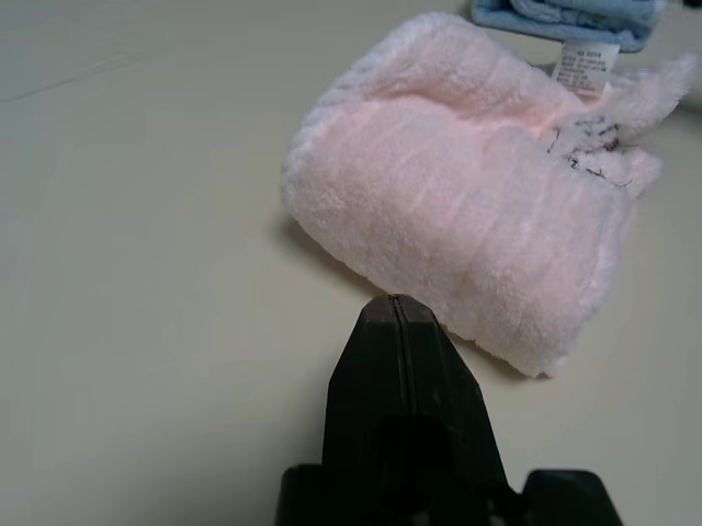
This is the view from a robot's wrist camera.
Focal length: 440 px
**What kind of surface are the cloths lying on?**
A plain, pale flat surface

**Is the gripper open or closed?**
Closed

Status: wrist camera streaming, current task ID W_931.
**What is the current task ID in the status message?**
The current task ID is W_931.

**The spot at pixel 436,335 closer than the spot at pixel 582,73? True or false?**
True

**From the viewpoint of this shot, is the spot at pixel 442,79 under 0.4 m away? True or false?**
True

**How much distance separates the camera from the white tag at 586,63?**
0.220 m

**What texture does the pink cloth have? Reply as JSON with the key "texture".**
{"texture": "fluffy with ridges"}

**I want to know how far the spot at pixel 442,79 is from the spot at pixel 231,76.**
0.213 m

